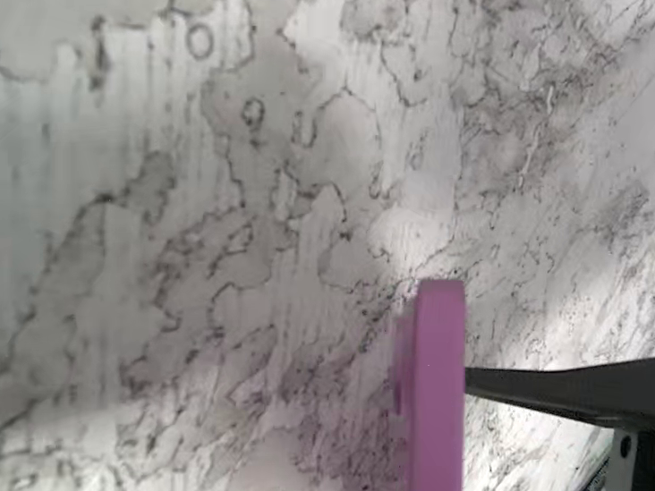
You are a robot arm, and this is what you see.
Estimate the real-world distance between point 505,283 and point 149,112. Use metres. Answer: 0.16
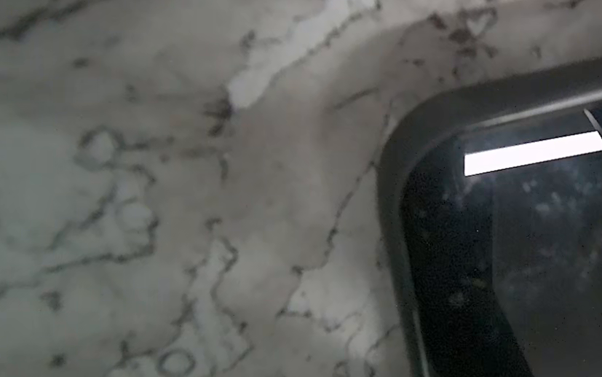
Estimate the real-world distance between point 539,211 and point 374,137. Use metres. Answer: 0.03
